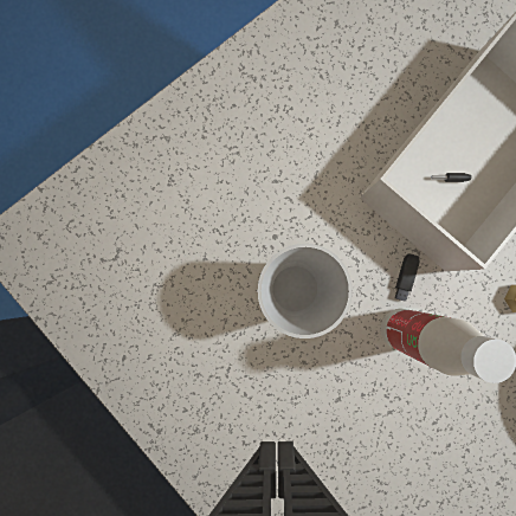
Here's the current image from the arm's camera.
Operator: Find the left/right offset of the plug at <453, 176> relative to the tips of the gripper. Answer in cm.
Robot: 19.7 centimetres right
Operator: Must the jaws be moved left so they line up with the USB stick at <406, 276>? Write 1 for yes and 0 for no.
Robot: 0
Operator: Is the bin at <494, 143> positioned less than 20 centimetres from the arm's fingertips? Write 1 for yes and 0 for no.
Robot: 0
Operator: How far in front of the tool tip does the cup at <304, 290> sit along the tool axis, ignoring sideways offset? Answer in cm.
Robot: ~20.4 centimetres
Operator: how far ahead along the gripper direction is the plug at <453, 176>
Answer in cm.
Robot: ~23.2 centimetres
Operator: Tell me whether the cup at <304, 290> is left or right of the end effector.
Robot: Right
